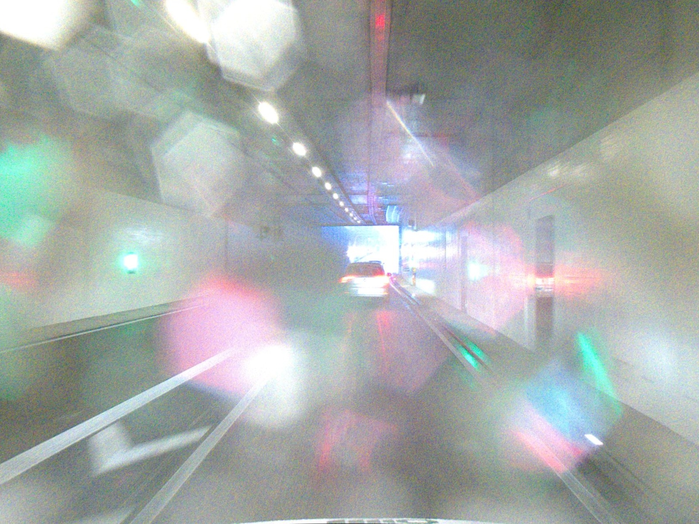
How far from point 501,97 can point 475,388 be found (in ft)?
28.5

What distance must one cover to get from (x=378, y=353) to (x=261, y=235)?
28802 millimetres

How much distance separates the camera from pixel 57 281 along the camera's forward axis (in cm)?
1521

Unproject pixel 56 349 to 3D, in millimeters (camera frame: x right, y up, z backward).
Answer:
(-4754, -1357, -11430)

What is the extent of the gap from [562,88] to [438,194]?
18389 millimetres

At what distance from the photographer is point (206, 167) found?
1082 inches

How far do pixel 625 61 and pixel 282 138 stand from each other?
14136mm

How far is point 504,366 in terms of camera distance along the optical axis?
10284mm

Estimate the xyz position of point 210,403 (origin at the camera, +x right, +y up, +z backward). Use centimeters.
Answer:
(-147, -143, -746)

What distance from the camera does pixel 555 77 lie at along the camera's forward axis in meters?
10.9

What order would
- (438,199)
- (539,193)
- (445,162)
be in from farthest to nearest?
(438,199) > (445,162) > (539,193)

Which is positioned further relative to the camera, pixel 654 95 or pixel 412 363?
pixel 412 363

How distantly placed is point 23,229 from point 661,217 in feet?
38.6

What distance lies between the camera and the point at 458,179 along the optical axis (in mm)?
22929

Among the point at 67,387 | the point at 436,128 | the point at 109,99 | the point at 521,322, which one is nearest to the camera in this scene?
the point at 67,387

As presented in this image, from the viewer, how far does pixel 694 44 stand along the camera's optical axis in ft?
20.0

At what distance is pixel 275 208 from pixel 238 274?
1226cm

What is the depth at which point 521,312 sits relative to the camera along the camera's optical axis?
13158mm

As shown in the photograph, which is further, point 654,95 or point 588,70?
point 588,70

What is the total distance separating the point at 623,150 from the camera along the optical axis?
7.88 metres

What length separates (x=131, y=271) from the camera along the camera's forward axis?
1929 centimetres

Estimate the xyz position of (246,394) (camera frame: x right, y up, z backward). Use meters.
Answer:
(-1.17, -1.43, -7.97)

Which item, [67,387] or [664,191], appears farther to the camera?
[67,387]
